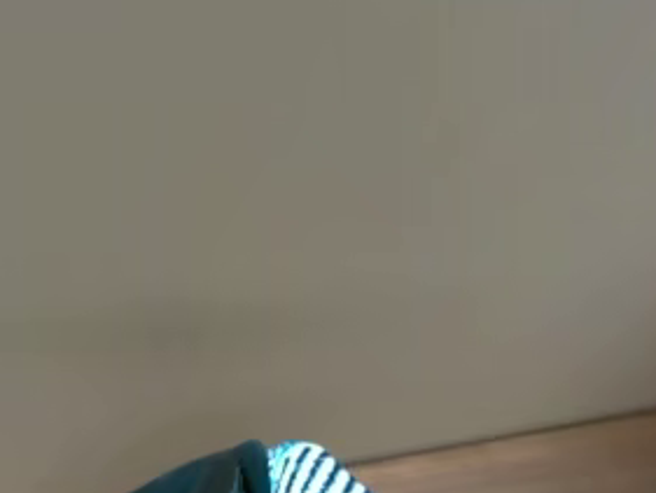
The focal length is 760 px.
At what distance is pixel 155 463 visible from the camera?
1.704ft

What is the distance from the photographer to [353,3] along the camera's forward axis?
12.49 inches

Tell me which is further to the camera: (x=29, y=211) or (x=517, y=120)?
(x=517, y=120)

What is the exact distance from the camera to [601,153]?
45.4 centimetres

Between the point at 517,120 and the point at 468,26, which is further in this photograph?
the point at 517,120

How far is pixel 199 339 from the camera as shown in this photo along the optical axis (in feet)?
1.449

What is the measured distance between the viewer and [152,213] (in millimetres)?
360

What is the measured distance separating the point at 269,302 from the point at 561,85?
0.648 ft

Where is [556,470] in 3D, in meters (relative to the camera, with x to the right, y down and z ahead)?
(0.197, 0.194, 0.679)

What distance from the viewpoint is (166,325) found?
16.64 inches

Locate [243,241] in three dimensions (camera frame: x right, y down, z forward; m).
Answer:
(-0.045, -0.003, 0.398)

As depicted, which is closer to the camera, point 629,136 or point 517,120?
point 517,120

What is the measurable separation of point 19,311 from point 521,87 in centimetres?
27.8

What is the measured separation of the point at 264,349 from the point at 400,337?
0.322 ft

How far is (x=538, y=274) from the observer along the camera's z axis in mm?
525

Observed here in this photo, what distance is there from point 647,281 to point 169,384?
0.365 metres

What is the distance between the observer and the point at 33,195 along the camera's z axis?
12.85 inches

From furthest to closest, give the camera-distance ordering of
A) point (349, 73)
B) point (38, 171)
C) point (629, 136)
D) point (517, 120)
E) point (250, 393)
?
1. point (250, 393)
2. point (629, 136)
3. point (517, 120)
4. point (349, 73)
5. point (38, 171)

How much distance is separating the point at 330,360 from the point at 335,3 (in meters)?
0.263

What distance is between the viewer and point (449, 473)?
64.3 centimetres

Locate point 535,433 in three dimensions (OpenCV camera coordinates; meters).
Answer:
(0.187, 0.169, 0.707)

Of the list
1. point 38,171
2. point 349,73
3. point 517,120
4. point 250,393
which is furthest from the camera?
point 250,393

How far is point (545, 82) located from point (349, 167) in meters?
0.109
